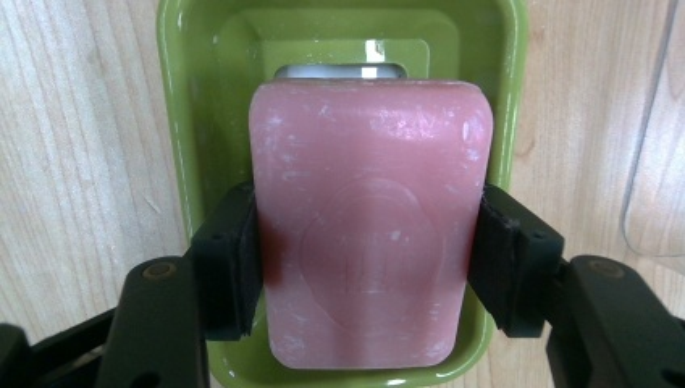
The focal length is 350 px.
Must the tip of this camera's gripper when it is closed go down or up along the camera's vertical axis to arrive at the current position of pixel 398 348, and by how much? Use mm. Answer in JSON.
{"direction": "down", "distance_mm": 31}

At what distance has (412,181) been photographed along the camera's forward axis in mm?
67

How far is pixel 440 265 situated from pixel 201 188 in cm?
6.5

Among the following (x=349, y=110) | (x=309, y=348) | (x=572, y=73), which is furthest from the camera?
(x=572, y=73)

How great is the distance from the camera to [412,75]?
11.6cm

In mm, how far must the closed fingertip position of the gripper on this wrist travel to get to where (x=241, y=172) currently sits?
43

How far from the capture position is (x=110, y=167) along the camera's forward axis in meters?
0.12

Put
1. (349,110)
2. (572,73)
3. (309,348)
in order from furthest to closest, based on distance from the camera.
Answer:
1. (572,73)
2. (309,348)
3. (349,110)

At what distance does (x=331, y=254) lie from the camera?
2.89 inches

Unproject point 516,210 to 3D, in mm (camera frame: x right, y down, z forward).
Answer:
(37, 4, 75)

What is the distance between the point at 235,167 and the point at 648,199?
17.0 centimetres

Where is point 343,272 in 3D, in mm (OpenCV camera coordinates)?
(0, 17, 75)

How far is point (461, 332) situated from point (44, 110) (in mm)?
159

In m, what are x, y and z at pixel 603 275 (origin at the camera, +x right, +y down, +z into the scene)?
(0.047, 0.015, 0.063)

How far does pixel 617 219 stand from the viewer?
15.1 centimetres

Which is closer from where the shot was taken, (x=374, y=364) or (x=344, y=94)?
(x=344, y=94)

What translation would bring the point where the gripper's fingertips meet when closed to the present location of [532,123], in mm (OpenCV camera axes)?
(65, -34, 23)

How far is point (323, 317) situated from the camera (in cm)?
8.1

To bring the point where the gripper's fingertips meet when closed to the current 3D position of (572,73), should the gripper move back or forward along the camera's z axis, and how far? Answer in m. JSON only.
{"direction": "forward", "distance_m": 0.020}

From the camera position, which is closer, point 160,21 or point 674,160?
point 160,21

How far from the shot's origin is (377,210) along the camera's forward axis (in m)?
0.07

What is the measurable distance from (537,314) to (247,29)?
10.3 centimetres

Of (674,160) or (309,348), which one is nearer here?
(309,348)

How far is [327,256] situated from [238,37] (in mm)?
69

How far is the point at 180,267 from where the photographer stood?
2.56 inches

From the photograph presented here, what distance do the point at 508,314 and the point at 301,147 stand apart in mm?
53

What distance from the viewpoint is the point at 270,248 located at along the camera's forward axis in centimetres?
7.6
